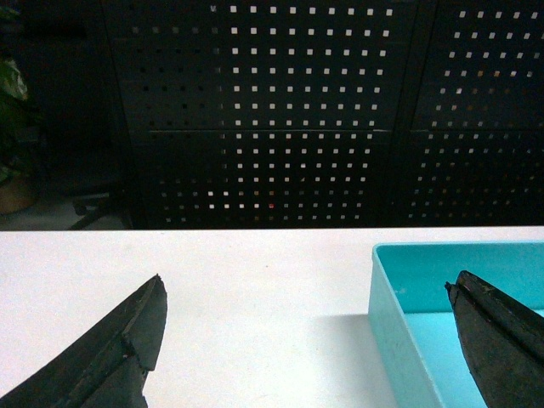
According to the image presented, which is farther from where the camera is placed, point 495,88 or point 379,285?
point 495,88

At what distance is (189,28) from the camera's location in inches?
25.69

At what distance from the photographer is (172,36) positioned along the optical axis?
0.66 m

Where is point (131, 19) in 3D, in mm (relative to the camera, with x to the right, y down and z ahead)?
(-278, -363, 641)

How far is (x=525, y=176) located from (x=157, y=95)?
91.6cm

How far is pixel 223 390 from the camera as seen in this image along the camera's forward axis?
1.101 feet

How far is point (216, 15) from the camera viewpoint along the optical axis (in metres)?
0.64

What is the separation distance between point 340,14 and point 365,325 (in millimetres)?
571

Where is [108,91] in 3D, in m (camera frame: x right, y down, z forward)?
(-0.350, -0.248, 0.699)

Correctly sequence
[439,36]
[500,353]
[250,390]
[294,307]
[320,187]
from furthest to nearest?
[320,187] > [439,36] > [294,307] > [250,390] > [500,353]

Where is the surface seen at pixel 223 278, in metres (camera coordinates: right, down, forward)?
(-0.076, 0.089, 0.465)

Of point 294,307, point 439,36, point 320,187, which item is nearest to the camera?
point 294,307

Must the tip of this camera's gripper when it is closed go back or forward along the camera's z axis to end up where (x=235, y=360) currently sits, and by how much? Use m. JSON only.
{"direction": "forward", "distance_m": 0.263}

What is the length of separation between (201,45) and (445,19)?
1.575ft

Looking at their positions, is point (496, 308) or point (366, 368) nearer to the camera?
point (496, 308)

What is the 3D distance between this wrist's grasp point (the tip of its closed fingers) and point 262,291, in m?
0.35

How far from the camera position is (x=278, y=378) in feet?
1.14

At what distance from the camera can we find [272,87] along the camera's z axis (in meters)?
0.72

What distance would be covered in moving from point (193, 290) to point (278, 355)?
14.5 cm

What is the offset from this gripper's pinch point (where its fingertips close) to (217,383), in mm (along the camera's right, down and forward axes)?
(-71, 147, 240)

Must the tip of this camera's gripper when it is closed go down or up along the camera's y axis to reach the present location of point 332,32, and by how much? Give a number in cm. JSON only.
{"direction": "up", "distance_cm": 37.5}

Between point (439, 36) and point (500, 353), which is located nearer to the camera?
point (500, 353)

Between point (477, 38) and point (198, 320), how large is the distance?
75.0 centimetres

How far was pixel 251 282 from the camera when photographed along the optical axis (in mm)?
459

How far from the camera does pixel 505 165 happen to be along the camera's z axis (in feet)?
2.83

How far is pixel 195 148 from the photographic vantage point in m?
0.78

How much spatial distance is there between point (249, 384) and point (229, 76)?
581 millimetres
